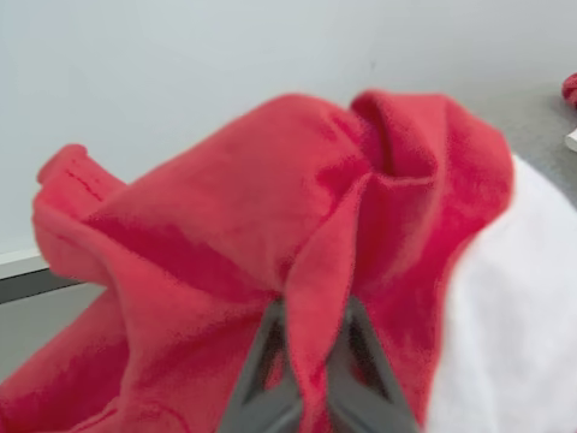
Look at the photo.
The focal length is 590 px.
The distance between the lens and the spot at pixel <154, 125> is 65.3 centimeters.
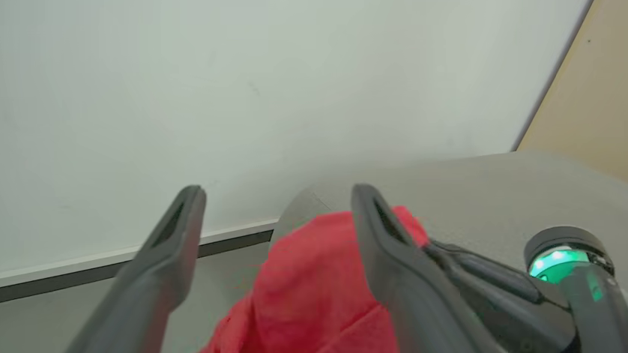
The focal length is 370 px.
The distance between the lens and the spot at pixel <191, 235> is 9.4 centimeters.
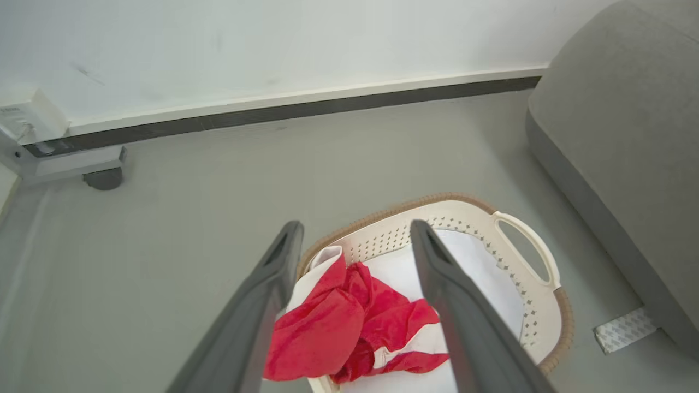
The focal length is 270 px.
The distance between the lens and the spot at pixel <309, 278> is 30.6 centimeters.
